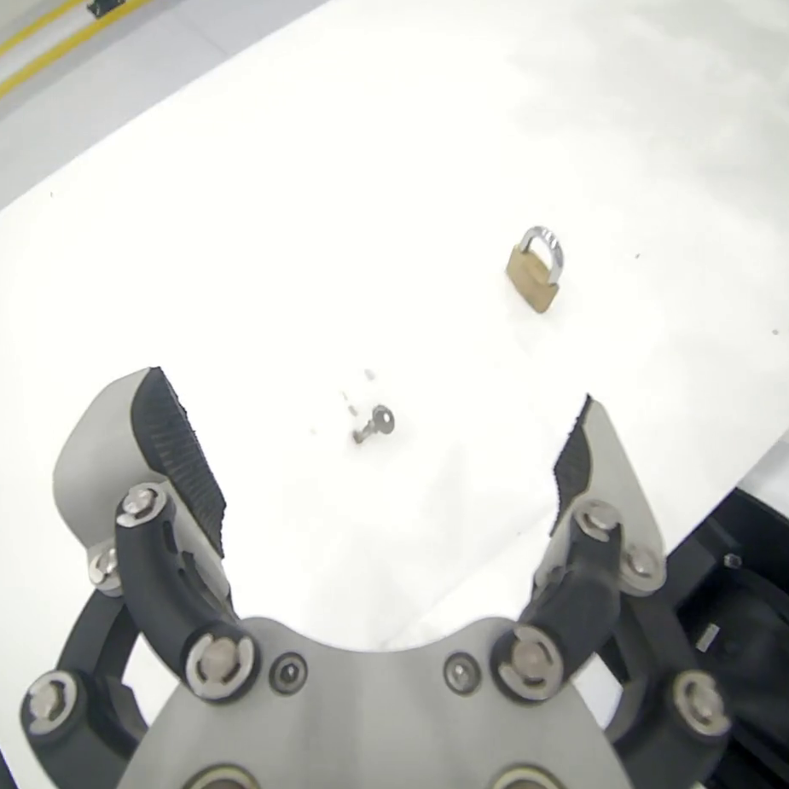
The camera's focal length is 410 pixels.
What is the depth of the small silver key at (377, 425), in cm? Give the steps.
Physical size: about 3.2 cm
Edge pixels: (361, 444), (391, 410)
Size in the image = sqrt((391 - 361)^2 + (444 - 410)^2) = 45 px
Distance from the camera = focal length * physical size / size in the image = 410 * 3.2 / 45 = 29.2 cm
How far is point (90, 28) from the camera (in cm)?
140.4
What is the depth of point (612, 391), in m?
0.28
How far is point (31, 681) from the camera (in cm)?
25.8
